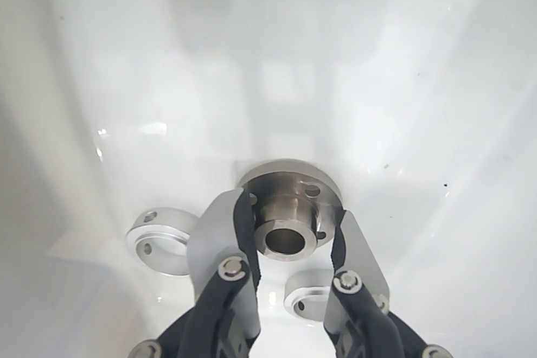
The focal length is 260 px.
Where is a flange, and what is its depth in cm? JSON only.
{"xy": [297, 205], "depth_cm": 11.8}
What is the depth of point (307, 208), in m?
0.120
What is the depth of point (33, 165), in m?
0.123
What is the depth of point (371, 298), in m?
0.084
